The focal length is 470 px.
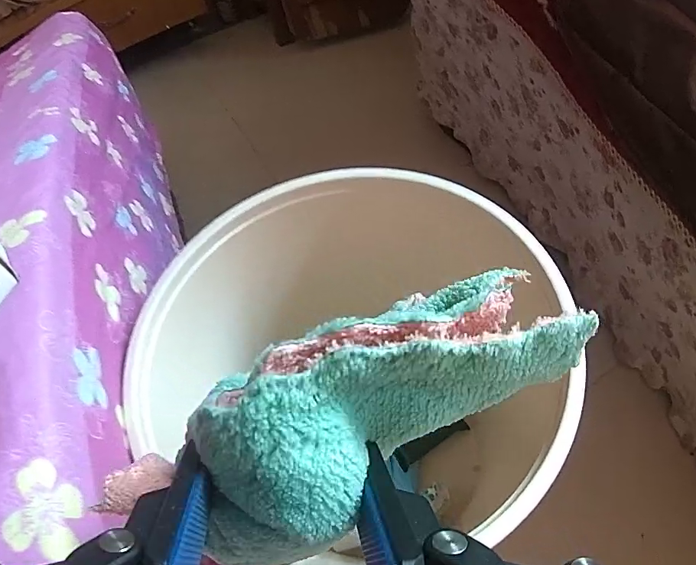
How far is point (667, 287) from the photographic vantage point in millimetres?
420

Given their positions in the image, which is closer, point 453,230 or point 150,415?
point 150,415

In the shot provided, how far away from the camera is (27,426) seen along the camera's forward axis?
148 mm

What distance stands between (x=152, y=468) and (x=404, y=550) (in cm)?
6.2

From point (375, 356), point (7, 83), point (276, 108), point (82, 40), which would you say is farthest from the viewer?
point (276, 108)

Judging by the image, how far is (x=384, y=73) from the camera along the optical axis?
111.7 cm

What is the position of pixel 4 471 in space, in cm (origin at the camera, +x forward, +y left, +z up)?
(13.4, 13.1, -7.1)

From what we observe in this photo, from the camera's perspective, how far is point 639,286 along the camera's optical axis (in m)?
0.48

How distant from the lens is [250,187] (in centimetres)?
91.2

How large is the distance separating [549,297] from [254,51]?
1.35m

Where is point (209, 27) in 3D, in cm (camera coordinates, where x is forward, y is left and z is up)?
(148.9, 46.8, 95.1)

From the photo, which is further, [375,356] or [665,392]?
[665,392]

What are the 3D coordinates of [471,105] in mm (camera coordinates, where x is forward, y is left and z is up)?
(732, -213, 297)

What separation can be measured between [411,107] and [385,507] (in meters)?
1.02

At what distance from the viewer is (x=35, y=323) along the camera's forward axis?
0.18m

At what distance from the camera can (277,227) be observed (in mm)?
337

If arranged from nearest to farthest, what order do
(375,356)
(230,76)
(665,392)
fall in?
(375,356) → (665,392) → (230,76)

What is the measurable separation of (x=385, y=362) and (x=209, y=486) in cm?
4.9

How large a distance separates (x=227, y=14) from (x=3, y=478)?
69.16 inches

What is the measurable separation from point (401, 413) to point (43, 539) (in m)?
0.13

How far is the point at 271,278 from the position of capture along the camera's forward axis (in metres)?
0.37

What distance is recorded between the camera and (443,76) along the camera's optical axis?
777 millimetres

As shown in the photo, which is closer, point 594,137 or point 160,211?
point 594,137
